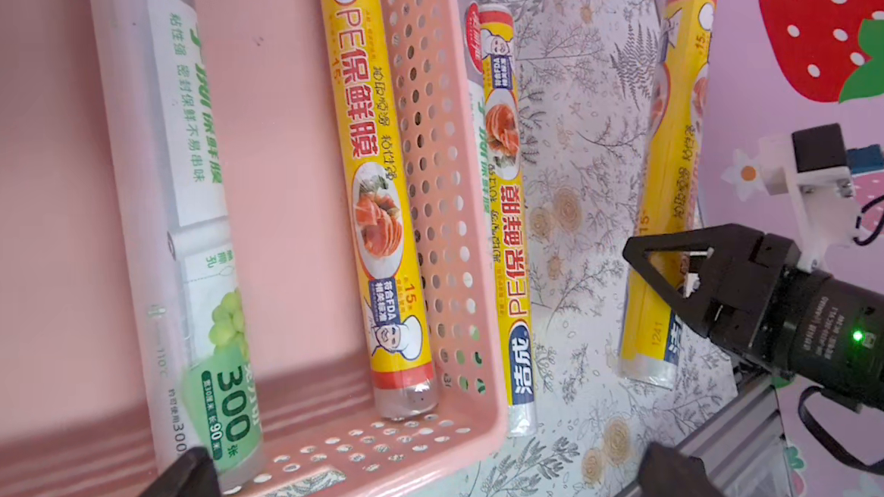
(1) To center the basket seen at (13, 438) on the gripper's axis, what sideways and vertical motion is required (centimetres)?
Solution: The in-plane displacement from the gripper axis to the basket seen at (13, 438) amounts to 19.0 cm left and 11.3 cm down.
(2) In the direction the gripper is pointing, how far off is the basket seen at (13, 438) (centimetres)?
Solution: For the fingertips to be even with the basket seen at (13, 438), the arm must advance 9.0 cm.
